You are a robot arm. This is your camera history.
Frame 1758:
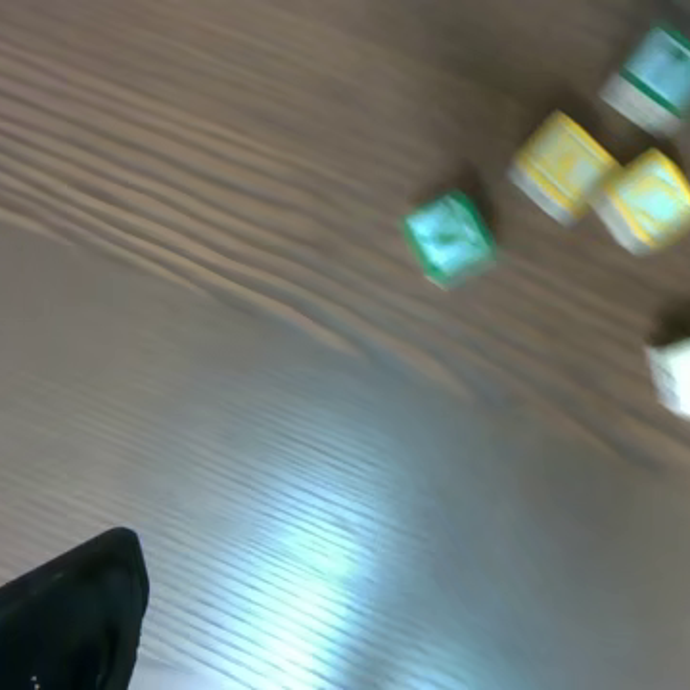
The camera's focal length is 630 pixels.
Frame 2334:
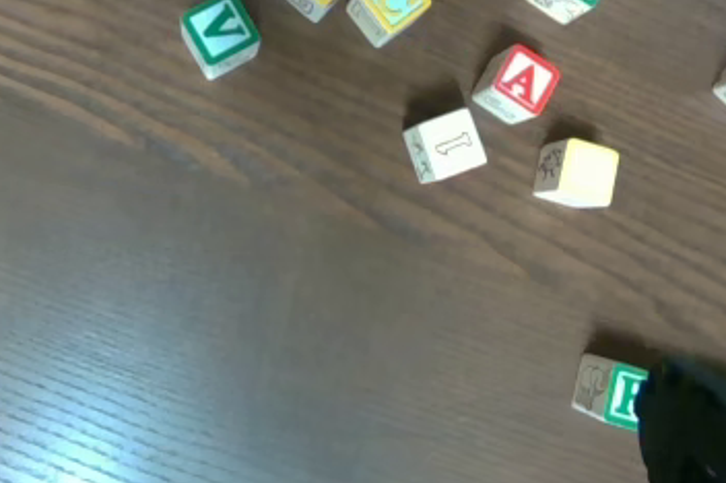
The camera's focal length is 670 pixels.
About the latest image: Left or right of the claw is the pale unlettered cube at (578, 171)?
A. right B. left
A. right

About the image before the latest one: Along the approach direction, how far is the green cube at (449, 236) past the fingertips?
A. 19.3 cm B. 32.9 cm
A. 19.3 cm

